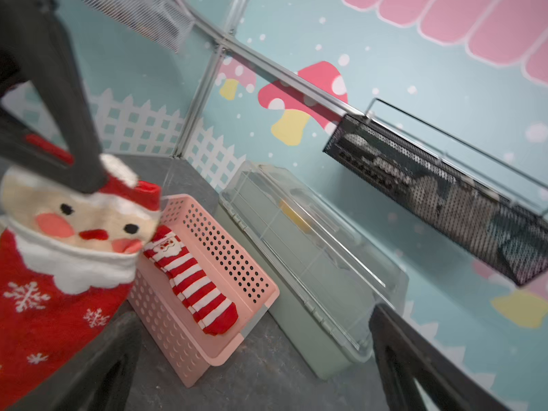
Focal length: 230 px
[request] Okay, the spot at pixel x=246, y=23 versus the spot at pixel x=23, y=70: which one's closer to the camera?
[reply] The spot at pixel x=23, y=70
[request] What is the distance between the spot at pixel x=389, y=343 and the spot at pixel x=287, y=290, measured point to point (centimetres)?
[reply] 40 cm
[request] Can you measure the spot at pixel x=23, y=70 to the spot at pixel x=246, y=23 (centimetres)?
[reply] 83 cm
